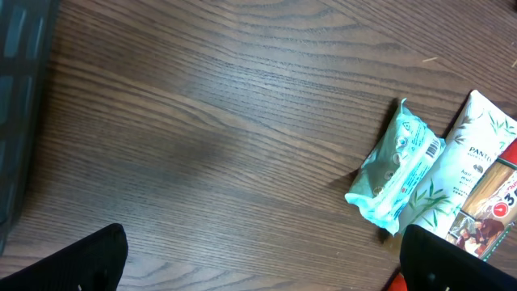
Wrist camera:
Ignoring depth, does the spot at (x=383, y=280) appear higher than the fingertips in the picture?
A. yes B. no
B.
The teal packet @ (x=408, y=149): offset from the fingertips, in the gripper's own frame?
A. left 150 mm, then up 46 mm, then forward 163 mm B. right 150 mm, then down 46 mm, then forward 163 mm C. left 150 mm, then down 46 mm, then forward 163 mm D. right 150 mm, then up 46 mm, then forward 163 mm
B.
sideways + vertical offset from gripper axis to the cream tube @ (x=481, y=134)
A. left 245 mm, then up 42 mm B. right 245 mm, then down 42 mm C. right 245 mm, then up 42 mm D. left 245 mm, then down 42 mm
B.
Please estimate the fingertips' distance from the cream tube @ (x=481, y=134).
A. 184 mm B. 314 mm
B.
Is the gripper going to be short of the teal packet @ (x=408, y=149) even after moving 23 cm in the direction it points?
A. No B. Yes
A.
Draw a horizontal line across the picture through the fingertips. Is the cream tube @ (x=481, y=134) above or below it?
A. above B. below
A.
